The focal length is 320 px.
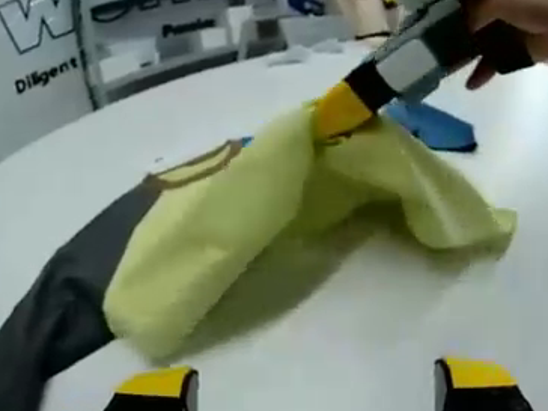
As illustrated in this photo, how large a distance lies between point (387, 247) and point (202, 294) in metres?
0.141

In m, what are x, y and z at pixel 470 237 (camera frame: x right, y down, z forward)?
(0.152, 0.024, 0.215)

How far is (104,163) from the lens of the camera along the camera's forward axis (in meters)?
0.461

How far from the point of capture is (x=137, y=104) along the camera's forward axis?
769mm

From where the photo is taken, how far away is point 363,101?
179 mm

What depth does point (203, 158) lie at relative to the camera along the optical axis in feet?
1.309

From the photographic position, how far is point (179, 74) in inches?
95.06

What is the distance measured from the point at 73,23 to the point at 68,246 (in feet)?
8.009

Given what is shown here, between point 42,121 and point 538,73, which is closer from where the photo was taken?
point 538,73

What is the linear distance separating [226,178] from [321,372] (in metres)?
0.127

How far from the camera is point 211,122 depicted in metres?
0.530

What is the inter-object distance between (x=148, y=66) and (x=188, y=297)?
2.043m

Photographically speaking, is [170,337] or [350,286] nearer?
[170,337]

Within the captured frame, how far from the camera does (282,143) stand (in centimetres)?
19.1

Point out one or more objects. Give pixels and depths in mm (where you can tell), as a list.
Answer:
- blue sleeve (431, 127): 402 mm
- white table (318, 310): 195 mm
- dark grey sleeve (32, 340)

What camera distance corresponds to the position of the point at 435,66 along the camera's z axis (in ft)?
0.500

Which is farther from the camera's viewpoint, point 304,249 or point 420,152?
point 304,249

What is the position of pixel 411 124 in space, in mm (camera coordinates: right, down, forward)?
(185, -113, 398)
